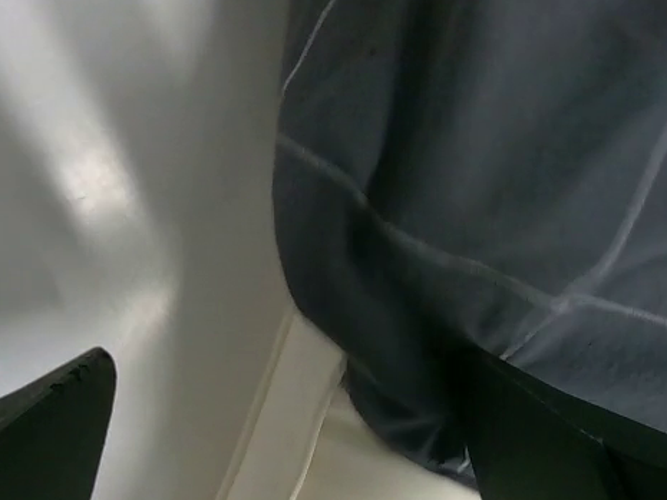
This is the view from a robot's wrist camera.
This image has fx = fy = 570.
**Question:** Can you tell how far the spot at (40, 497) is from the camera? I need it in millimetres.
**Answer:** 98 mm

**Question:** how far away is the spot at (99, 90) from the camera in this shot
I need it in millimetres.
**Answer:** 151 mm

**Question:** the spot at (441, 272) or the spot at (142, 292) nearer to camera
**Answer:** The spot at (441, 272)

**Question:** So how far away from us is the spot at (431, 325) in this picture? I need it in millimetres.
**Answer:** 140 mm

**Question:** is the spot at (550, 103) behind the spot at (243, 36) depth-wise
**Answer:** No

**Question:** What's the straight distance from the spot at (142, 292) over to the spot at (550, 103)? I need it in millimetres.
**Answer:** 124 mm

